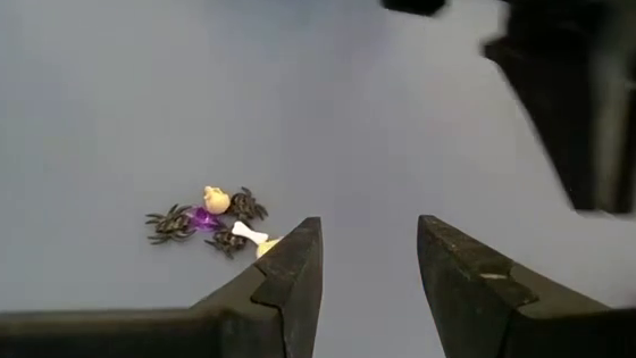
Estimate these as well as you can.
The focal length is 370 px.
How far from the white bone at pixel (248, 233) is the spot at pixel (76, 27)? Use inches. Digits only.
10
Order the spot at pixel (602, 218) and the spot at pixel (265, 238) by distance to the camera: which is closest?
spot at pixel (265, 238)
the depth at the spot at pixel (92, 194)? Use inches. Digits only.
10
Please compute the straight-line distance between the spot at pixel (92, 194) and the spot at pixel (602, 218). Use inches. Digits only.
17
The white bone at pixel (248, 233) is less than 5 in from camera, true? Return a boolean.
false
Which is nearest the camera out of the spot at pixel (76, 27) and the spot at pixel (93, 305)?
spot at pixel (93, 305)
At what distance from the camera does the spot at pixel (597, 291) appear? Use inches. Digits only.
11
In this photo, does the spot at pixel (300, 107) lie less than 30 in from the point the shot was taken from? Return a boolean.
true
